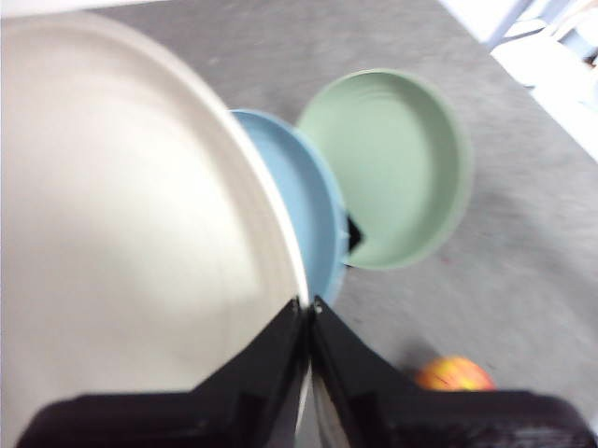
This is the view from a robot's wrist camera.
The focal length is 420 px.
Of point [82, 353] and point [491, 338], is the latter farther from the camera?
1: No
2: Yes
2
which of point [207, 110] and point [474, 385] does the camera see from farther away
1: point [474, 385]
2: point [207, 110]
1
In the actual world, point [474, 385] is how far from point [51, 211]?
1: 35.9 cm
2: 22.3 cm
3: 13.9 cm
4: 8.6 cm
1
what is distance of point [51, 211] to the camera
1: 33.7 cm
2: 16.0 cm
2
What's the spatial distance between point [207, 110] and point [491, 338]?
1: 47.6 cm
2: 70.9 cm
1
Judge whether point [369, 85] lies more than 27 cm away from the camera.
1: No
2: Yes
2
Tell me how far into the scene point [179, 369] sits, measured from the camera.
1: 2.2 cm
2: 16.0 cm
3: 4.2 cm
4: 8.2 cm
2
